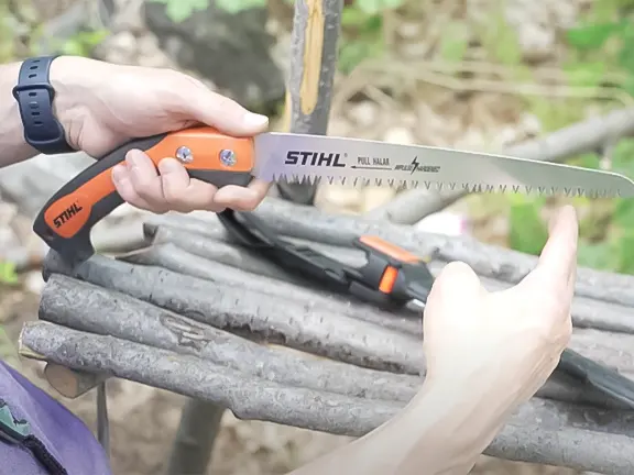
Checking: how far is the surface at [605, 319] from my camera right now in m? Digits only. 1.009
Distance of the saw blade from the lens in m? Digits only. 0.941
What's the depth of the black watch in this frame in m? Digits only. 0.937
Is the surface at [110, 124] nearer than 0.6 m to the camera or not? Nope.
